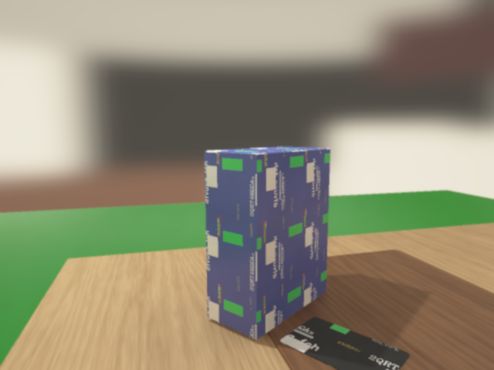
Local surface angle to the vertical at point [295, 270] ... 0°
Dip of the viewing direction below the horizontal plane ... 8°
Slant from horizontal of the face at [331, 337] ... 0°
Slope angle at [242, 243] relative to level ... 90°
